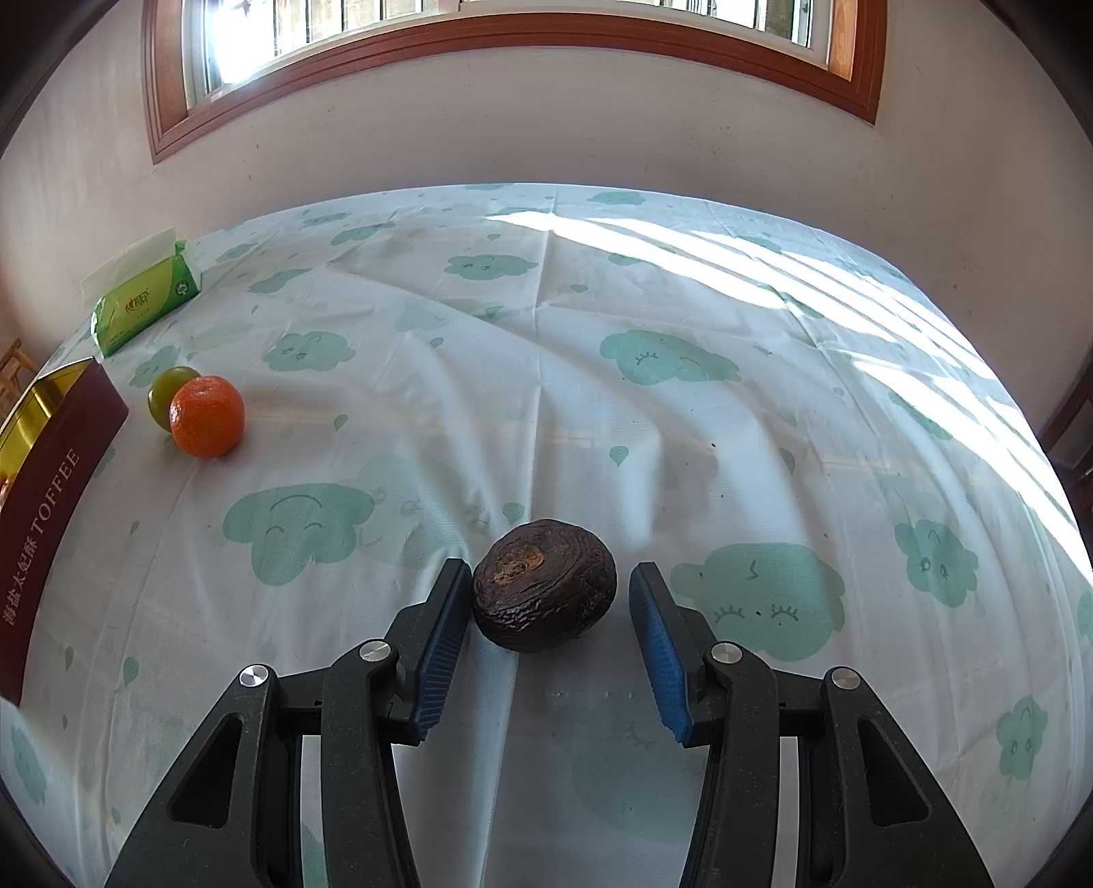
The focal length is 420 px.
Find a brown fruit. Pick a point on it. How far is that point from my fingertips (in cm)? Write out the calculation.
Where the fingertips would meet: at (551, 578), depth ≈ 12.9 cm
Brown fruit: at (544, 585), depth ≈ 9.8 cm
Forward = object depth − fingertip depth = 9.8 − 12.9 = -3.1 cm
Right of the fingertips ≈ -0.2 cm
Down from the fingertips ≈ -0.7 cm
Straight-line distance = √(forward² + right² + down²) = √((-3.1)² + (-0.2)² + (-0.7)²) = 3.2 cm
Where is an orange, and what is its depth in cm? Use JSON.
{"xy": [207, 417], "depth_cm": 14.0}
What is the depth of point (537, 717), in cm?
10.0
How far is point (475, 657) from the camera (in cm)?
11.0
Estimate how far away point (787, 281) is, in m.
0.287
